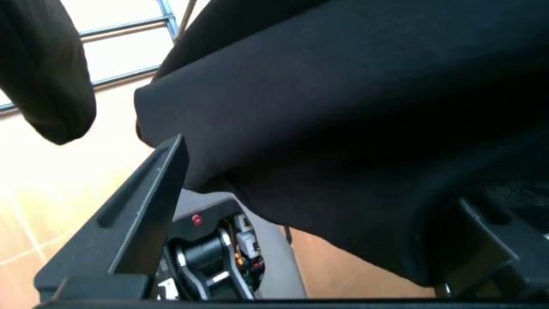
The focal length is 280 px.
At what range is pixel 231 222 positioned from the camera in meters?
1.024

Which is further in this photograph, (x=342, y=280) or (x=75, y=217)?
(x=342, y=280)

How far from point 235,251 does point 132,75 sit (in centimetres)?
70.9

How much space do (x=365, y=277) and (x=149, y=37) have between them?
147.6cm

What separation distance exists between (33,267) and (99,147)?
414 mm

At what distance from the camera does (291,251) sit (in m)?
0.991

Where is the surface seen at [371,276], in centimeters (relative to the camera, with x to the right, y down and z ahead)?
(52.3, 64.2, 146.6)

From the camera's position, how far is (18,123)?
0.837 meters

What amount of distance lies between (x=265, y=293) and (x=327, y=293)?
49.0 centimetres

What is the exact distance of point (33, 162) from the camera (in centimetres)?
85.3

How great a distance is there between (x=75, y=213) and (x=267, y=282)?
0.682 m

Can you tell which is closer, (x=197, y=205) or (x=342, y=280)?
(x=197, y=205)

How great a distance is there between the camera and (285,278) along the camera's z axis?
0.965m

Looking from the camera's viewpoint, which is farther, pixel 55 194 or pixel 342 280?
pixel 342 280

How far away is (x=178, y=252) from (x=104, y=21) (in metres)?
0.804

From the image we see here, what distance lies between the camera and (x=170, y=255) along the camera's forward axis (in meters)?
0.869

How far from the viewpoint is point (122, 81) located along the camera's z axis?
0.953 m

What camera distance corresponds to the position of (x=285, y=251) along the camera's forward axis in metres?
0.973

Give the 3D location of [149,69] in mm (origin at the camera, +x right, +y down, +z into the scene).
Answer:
(-435, -305, 985)

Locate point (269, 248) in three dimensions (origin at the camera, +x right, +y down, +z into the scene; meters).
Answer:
(-0.010, 0.321, 0.961)

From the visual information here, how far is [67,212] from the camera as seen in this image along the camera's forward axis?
0.892 m
